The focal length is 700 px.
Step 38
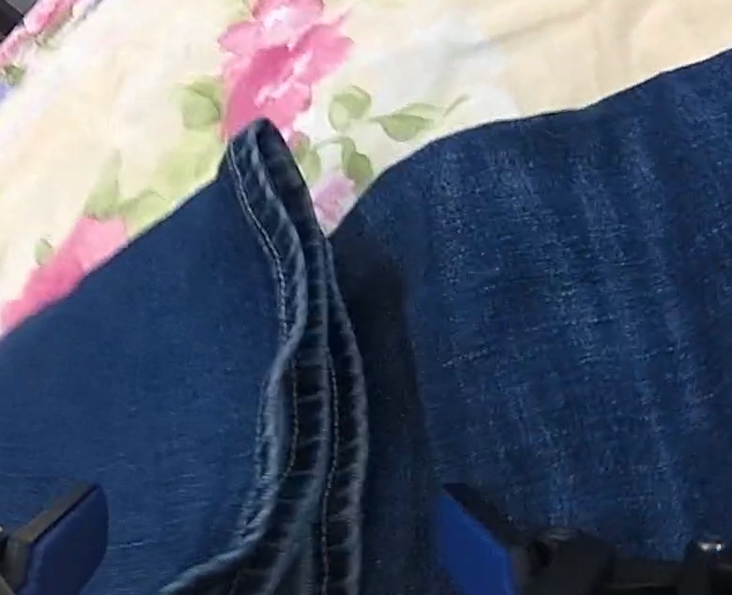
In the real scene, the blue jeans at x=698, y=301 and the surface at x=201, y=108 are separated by 272 millimetres, point to point.
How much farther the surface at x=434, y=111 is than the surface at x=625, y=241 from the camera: 80 millimetres.
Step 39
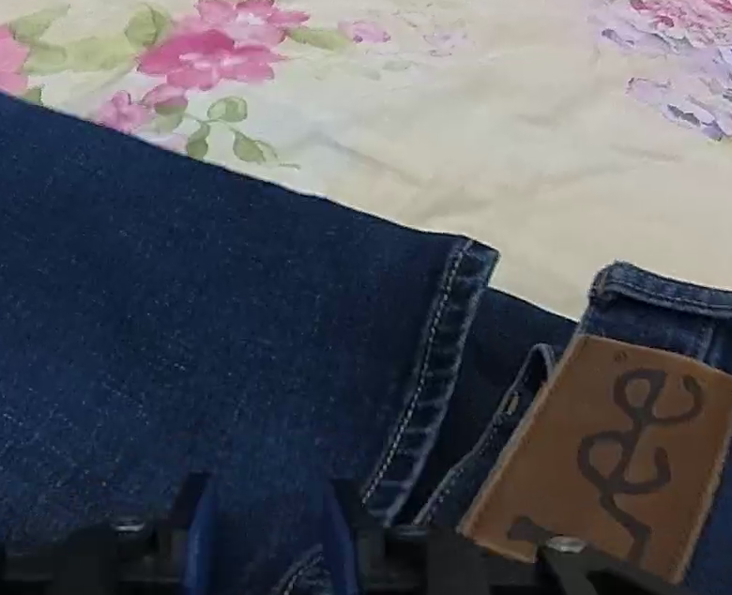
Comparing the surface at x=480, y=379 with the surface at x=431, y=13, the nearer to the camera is the surface at x=480, y=379.
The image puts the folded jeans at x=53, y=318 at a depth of 192 millimetres.
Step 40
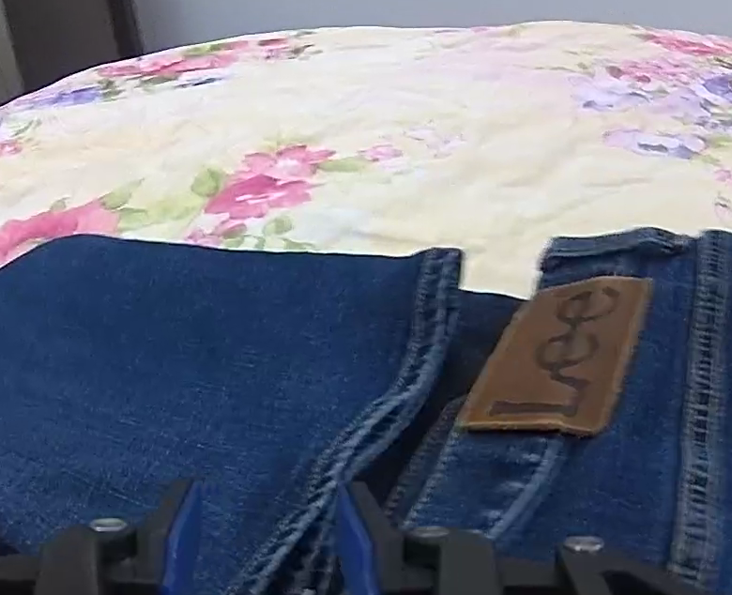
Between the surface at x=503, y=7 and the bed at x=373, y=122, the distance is 1527 millimetres.
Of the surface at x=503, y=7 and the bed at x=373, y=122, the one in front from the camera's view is the bed at x=373, y=122.
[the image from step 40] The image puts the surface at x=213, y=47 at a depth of 1150 millimetres.
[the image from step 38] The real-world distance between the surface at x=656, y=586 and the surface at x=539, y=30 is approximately 197 millimetres.
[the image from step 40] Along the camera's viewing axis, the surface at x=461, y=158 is 514 millimetres out.
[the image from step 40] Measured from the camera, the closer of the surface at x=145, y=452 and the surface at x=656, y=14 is the surface at x=145, y=452.
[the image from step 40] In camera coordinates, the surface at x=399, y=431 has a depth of 241 millimetres.
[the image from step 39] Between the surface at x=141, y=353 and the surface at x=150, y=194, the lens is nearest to the surface at x=141, y=353.
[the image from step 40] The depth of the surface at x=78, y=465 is 242 millimetres.
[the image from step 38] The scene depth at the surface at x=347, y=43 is 296 millimetres.
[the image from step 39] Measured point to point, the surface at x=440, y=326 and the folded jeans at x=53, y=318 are 112 millimetres apart.
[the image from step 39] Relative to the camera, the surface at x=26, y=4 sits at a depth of 399 millimetres.
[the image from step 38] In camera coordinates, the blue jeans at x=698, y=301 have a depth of 142 millimetres.
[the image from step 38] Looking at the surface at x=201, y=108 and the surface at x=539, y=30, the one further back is the surface at x=201, y=108.
